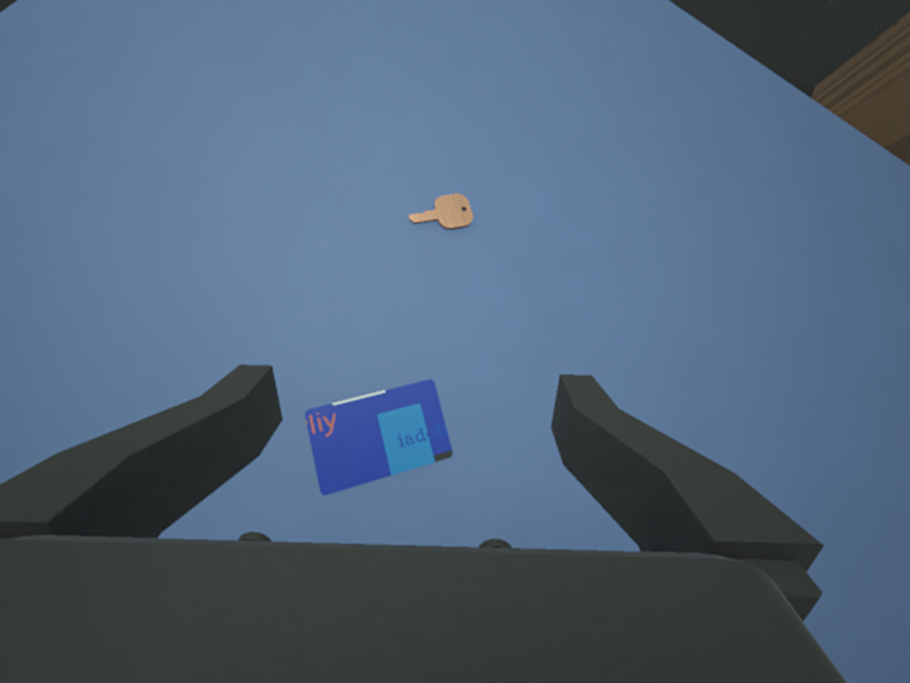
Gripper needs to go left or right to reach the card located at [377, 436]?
left
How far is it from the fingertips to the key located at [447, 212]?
21.5 cm
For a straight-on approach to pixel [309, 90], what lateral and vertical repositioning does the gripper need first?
10.3 cm left, then 10.6 cm up
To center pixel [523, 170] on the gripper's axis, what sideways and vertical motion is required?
6.6 cm right, then 5.0 cm up
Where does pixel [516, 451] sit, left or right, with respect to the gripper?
right
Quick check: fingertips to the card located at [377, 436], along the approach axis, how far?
10.6 cm
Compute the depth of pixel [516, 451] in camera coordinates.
27.3 cm
